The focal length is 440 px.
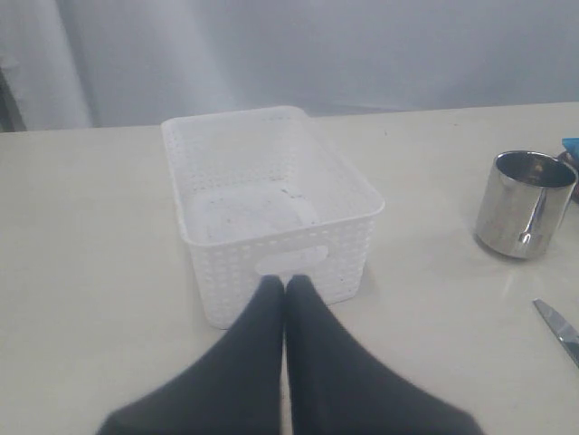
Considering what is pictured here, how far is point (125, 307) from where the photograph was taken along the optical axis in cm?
36.3

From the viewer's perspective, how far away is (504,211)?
38.8 centimetres

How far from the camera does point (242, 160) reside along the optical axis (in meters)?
0.493

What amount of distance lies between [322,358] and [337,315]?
289 millimetres

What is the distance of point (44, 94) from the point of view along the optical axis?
30.37 inches

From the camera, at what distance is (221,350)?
7.8 centimetres

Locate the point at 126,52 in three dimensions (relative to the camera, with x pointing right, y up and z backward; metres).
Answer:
(-0.271, 0.244, -0.754)

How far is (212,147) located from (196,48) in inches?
14.52

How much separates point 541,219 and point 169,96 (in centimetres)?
64.1

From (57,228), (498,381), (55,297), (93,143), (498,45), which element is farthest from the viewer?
(498,45)

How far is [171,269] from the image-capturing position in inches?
15.75

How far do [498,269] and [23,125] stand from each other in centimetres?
79.2

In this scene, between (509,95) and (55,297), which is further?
(509,95)

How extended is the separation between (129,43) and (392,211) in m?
0.537

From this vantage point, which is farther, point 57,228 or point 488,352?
point 57,228

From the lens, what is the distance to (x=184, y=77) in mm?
796

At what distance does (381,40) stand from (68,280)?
67.7 cm

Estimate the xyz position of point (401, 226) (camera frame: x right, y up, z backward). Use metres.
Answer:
(0.116, -0.029, -0.455)

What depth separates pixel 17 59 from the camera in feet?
2.410

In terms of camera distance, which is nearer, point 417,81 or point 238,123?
point 238,123

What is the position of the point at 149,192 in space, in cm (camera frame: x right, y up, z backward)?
(-15.8, 0.6, -50.9)

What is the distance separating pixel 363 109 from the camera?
0.905 metres

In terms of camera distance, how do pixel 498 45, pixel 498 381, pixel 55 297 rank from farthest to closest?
pixel 498 45
pixel 55 297
pixel 498 381
